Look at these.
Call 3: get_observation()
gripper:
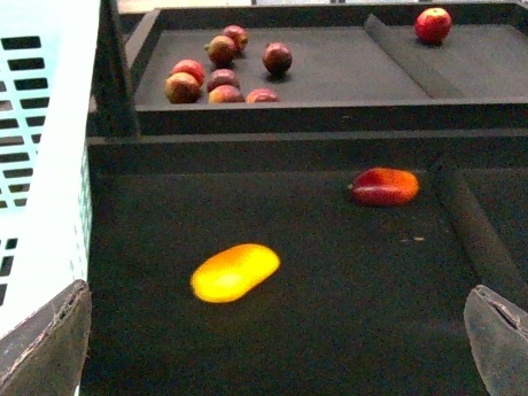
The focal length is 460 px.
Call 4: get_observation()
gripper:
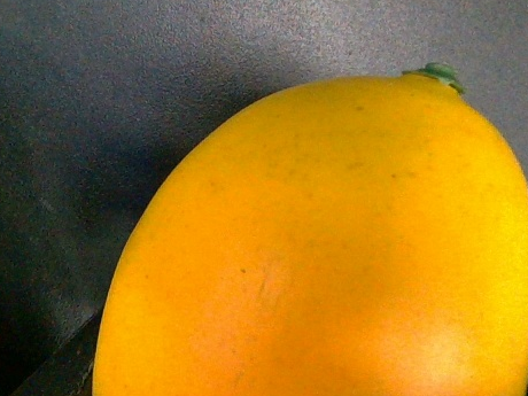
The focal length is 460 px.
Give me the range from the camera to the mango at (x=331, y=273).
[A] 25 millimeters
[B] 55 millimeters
B
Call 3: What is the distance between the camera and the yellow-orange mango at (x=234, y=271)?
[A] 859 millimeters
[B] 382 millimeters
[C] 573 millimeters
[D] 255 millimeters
C
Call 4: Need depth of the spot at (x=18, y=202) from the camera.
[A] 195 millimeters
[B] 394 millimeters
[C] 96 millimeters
C
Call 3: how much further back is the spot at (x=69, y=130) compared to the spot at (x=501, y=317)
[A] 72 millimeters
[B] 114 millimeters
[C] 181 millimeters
B
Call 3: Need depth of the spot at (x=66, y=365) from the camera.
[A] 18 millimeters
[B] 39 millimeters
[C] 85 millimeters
C
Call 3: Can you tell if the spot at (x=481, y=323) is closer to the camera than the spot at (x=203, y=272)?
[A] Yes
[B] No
A
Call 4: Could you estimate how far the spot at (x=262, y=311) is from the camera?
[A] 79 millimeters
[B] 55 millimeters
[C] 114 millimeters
B
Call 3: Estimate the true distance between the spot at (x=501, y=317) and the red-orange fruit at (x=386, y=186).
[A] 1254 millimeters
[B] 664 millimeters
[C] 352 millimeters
B
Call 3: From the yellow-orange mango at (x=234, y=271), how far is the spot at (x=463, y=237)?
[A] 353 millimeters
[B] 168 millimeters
A
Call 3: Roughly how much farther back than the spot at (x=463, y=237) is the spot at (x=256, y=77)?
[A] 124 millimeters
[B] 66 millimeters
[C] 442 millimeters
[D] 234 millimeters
C
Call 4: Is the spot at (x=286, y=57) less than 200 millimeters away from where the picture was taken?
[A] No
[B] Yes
B
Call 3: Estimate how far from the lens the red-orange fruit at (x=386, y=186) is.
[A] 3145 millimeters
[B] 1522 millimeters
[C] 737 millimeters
C
